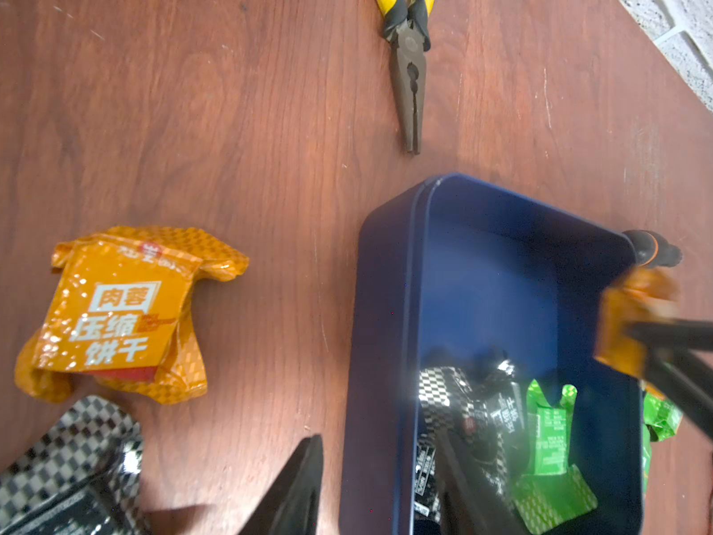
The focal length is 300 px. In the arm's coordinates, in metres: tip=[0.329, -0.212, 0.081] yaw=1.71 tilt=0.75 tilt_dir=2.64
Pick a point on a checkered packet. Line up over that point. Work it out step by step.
Checkered packet: at (53, 464)
Spot straight below the gripper: (318, 391)
Gap right in the picture ≈ -0.093 m
Gap up in the picture ≈ -0.007 m
Picture right, in the arm's axes = (cos(yaw), sin(yaw)) = (cos(1.71), sin(1.71)) = (-0.139, 0.990)
Picture up, in the arm's axes = (-sin(yaw), cos(yaw)) = (-0.990, -0.139)
Move = gap right × picture right + gap up × picture up = -0.093 × (-0.139, 0.990) + (-0.007) × (-0.990, -0.139) = (0.020, -0.091) m
Target = tip + move = (0.329, -0.212) + (0.020, -0.091) = (0.349, -0.303) m
Distance to move = √(0.020² + (-0.091)²) = 0.093 m
Lined up already (within 0.02 m)? 0.093 ≥ 0.02, so no
